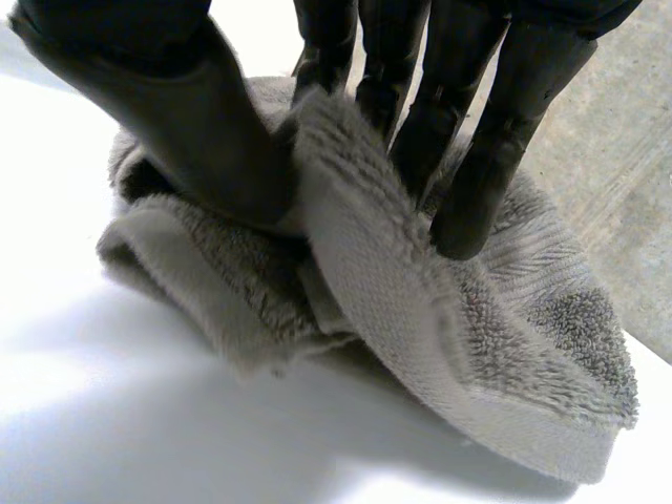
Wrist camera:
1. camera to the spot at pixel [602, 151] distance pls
about 18.1 inches
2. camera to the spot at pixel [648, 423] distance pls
about 12.1 inches
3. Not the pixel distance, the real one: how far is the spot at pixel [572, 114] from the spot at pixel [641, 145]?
about 3.1 inches
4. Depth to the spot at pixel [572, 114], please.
about 18.9 inches
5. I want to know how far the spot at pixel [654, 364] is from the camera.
about 15.7 inches
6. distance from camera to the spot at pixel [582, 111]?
about 18.6 inches
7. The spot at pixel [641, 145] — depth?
about 17.2 inches
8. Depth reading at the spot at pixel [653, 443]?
about 11.4 inches
